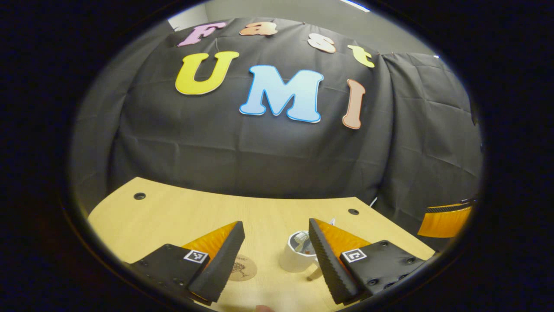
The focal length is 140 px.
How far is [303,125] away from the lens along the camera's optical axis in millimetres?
661

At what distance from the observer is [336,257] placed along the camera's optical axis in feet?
0.204

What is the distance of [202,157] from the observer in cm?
60.4

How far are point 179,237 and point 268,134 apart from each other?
1.915 feet

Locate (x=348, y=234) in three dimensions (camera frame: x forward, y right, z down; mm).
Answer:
(93, 62, 74)

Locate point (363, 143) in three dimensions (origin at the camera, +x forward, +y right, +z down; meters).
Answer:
(0.751, 0.543, -0.115)

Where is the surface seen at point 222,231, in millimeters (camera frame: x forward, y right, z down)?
(108, -52, 77)

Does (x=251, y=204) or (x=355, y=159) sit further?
(x=355, y=159)

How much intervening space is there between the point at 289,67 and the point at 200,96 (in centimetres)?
49.5

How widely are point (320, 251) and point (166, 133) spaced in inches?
31.22

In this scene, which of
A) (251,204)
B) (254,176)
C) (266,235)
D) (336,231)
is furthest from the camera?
(254,176)

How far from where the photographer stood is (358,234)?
1.253 feet

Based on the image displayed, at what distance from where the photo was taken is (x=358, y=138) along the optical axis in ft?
2.419

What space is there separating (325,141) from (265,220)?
0.532 m

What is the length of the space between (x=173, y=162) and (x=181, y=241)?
501mm

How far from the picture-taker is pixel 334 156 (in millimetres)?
728

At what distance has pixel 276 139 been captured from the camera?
2.139 ft

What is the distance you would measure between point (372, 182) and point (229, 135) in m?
1.009

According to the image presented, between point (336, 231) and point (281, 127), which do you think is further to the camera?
point (281, 127)

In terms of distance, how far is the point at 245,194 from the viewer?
2.234ft

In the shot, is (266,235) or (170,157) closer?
(266,235)

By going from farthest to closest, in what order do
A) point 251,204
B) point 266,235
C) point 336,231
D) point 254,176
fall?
point 254,176 → point 251,204 → point 266,235 → point 336,231

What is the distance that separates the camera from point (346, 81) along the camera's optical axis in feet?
2.140
